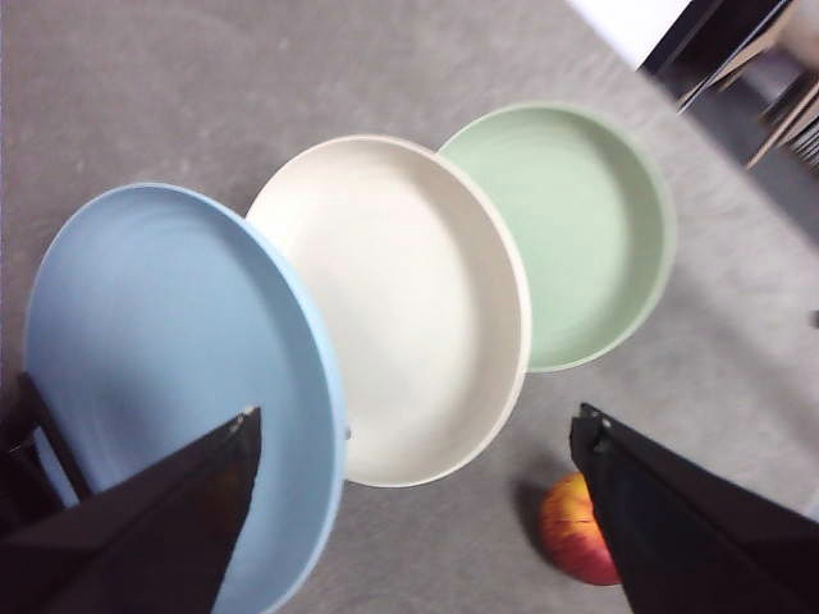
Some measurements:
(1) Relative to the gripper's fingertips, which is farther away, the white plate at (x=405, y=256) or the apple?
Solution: apple
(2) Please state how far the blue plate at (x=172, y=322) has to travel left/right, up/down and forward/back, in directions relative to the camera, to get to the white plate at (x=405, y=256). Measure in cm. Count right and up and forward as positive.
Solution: 11.3, 3.7, 5.2
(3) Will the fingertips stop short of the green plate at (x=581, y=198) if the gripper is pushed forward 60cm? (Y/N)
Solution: N
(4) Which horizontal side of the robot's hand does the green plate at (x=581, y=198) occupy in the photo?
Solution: right
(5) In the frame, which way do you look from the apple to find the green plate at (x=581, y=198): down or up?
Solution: up
